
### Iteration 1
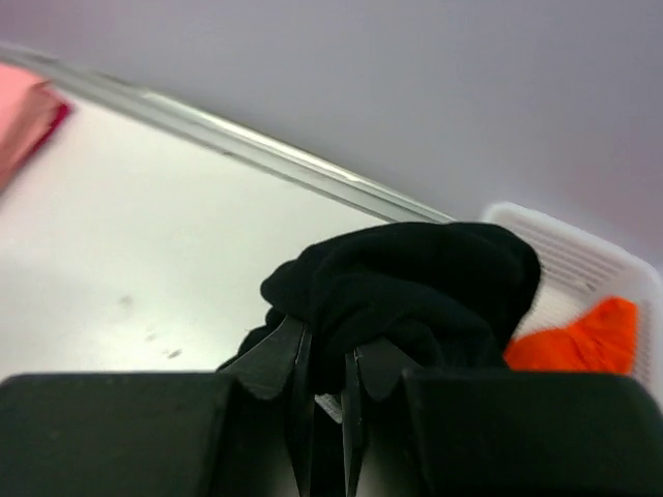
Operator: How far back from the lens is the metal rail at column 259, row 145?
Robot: 645 mm

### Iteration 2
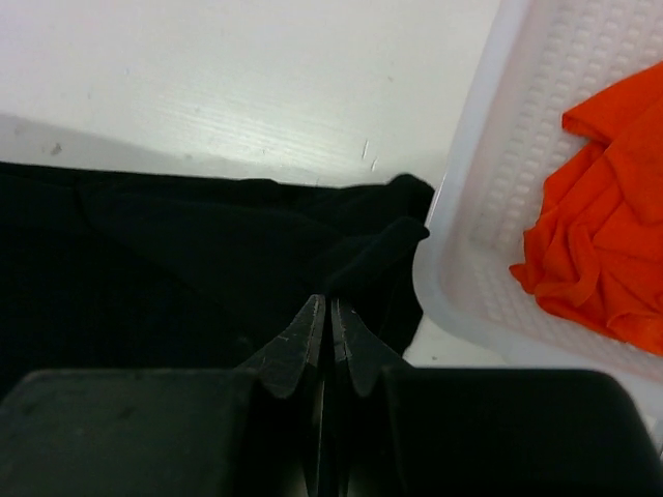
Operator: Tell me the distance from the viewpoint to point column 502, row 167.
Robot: 298 mm
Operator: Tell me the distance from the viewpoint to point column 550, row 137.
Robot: 292 mm
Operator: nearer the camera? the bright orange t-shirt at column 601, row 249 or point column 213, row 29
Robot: the bright orange t-shirt at column 601, row 249
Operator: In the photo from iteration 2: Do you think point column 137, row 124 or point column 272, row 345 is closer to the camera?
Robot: point column 272, row 345
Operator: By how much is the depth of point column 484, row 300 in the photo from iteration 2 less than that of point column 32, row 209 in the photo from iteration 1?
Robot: 304 mm
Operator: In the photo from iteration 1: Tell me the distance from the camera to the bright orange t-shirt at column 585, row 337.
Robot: 551 mm
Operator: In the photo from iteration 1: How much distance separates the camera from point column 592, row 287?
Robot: 604 mm
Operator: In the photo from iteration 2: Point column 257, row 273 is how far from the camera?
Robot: 321 mm
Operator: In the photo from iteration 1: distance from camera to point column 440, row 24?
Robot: 382 mm
